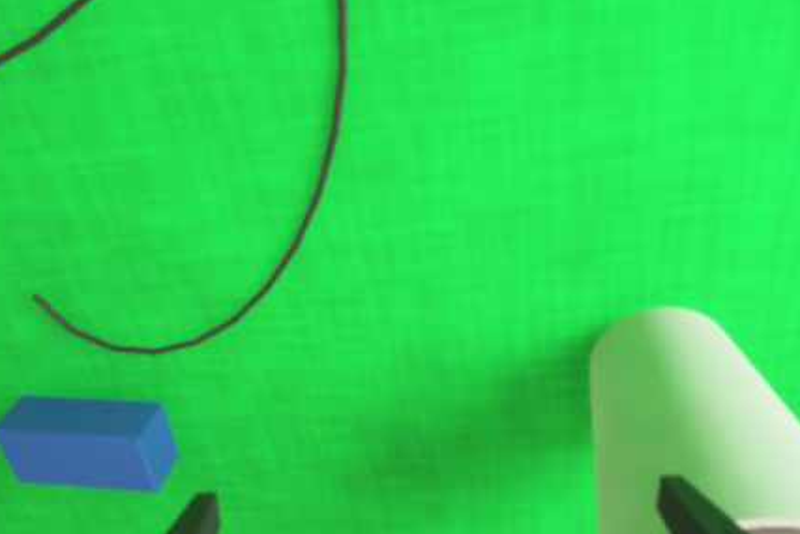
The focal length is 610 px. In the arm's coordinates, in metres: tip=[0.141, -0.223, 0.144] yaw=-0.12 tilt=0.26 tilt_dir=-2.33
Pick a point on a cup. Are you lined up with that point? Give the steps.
Cup: at (735, 458)
Where the gripper would land: (461, 216)
Error right in the image ≈ 0.079 m
Error up in the image ≈ -0.028 m
Image right, in the arm's axes = (cos(yaw), sin(yaw)) = (cos(-0.12), sin(-0.12)) = (0.993, -0.120)
Image up, in the arm's axes = (-sin(yaw), cos(yaw)) = (0.120, 0.993)
Move = error right × image right + error up × image up = 0.079 × (0.993, -0.120) + (-0.028) × (0.120, 0.993) = (0.075, -0.037) m
Target = tip + move = (0.141, -0.223) + (0.075, -0.037) = (0.216, -0.260) m
Distance to move = √(0.075² + (-0.037)²) = 0.084 m
Lined up (within 0.02 m)? 0.084 ≥ 0.02, so no
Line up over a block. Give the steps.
Block: at (88, 443)
Where the gripper would land: (461, 216)
Error right in the image ≈ -0.174 m
Error up in the image ≈ -0.117 m
Image right, in the arm's axes = (cos(yaw), sin(yaw)) = (cos(-0.12), sin(-0.12)) = (0.993, -0.120)
Image up, in the arm's axes = (-sin(yaw), cos(yaw)) = (0.120, 0.993)
Move = error right × image right + error up × image up = -0.174 × (0.993, -0.120) + (-0.117) × (0.120, 0.993) = (-0.187, -0.095) m
Target = tip + move = (0.141, -0.223) + (-0.187, -0.095) = (-0.046, -0.318) m
Distance to move = √((-0.187)² + (-0.095)²) = 0.210 m
Lined up before the move (within 0.02 m)? 0.210 ≥ 0.02, so no
